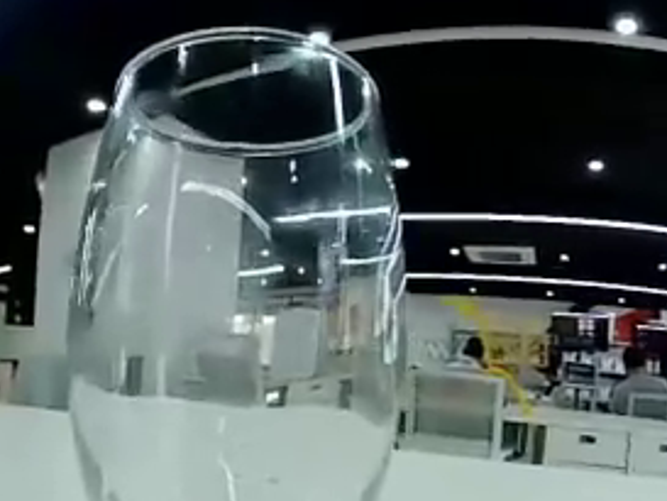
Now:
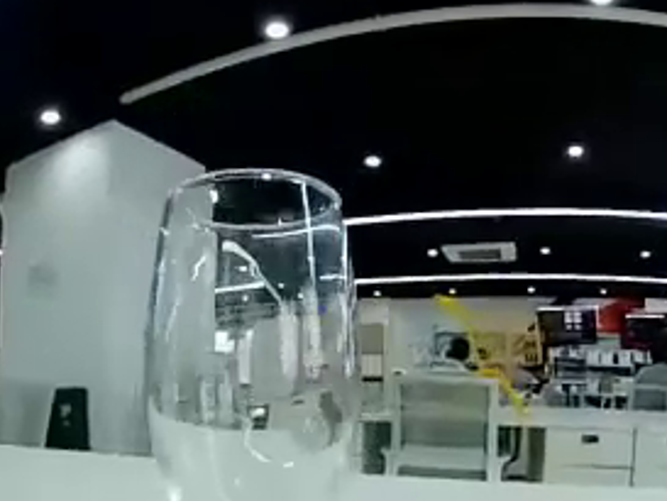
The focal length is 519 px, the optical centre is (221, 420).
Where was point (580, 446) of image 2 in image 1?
[578, 445]
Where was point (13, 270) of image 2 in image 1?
[51, 246]
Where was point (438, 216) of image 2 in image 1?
[462, 217]
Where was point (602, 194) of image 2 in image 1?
[622, 207]
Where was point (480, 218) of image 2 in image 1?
[502, 222]
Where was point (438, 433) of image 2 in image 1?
[448, 424]
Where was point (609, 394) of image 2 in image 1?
[616, 401]
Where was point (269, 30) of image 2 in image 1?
[311, 36]
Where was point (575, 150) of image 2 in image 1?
[596, 165]
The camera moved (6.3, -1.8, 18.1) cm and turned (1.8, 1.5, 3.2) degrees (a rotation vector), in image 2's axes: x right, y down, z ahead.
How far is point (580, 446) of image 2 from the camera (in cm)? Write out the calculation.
Same point in image 1: (578, 445)
Lens distortion: too large to triangulate
Estimated depth ~ 158.7 cm
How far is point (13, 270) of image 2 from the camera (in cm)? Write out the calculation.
Same point in image 1: (51, 246)
Lens distortion: too large to triangulate
Estimated depth ~ 269.3 cm
